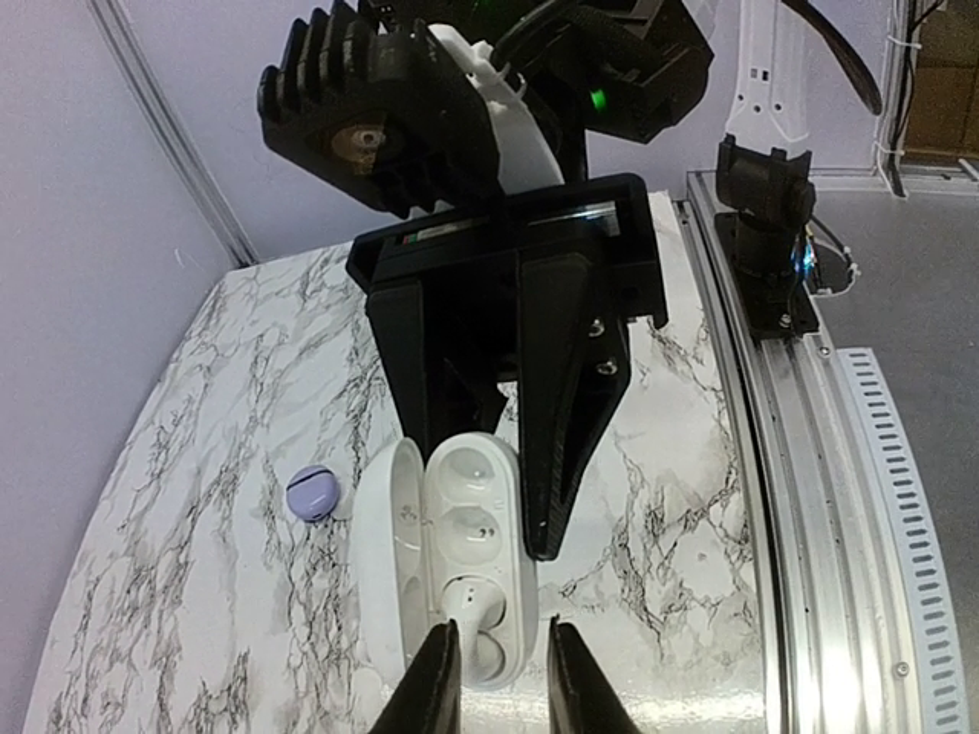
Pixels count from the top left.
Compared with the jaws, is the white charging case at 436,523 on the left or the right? Left.
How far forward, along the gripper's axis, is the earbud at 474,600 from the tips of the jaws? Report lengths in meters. 0.017 m.
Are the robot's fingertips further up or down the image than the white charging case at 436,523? Down.
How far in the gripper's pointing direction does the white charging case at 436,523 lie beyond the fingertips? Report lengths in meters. 0.034 m.
